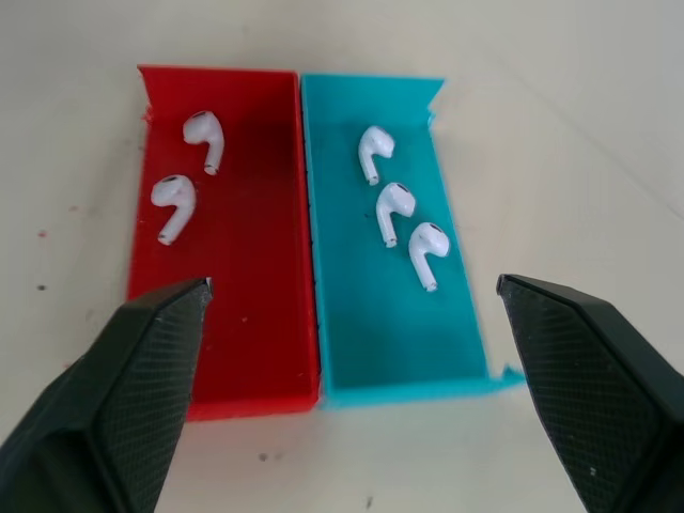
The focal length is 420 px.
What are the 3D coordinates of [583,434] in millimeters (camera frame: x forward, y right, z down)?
(71, 42, 30)

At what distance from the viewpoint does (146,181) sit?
0.712ft

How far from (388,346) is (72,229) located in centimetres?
16.1

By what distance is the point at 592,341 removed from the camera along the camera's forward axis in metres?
0.068

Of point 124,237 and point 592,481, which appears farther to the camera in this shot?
point 124,237

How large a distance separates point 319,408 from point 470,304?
91 millimetres

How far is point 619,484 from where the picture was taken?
63 mm

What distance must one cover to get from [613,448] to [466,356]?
13.0cm

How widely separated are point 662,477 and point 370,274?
6.08 inches

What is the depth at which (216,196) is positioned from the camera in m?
0.216

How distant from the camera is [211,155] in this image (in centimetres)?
22.1

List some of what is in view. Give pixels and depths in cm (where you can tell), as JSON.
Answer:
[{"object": "earbuds", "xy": [398, 206], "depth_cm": 21.9}, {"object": "tray", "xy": [255, 364]}]

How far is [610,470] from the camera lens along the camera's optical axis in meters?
0.065

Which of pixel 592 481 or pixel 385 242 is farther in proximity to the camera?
pixel 385 242

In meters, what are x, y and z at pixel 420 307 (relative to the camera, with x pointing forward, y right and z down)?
(0.203, 0.041, 0.025)

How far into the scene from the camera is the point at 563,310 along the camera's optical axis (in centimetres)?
7.7

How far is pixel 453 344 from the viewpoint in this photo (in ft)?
0.640
